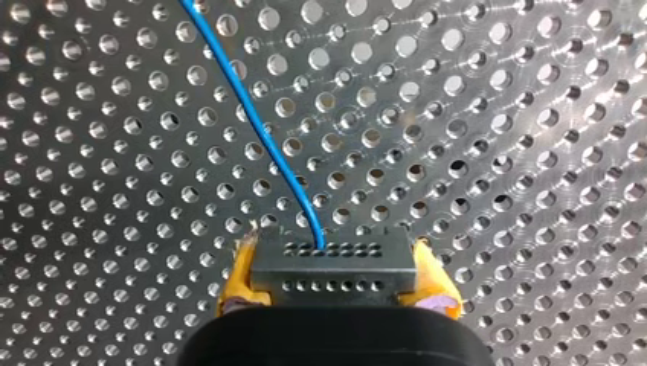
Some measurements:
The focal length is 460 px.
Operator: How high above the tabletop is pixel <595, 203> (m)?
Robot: It's 0.00 m up.
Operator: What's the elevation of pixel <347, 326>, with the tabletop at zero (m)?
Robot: Its height is 0.15 m.
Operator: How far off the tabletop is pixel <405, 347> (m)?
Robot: It's 0.15 m up.
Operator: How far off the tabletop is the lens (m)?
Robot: The camera is at 0.22 m.
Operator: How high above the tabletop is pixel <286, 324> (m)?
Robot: It's 0.15 m up.
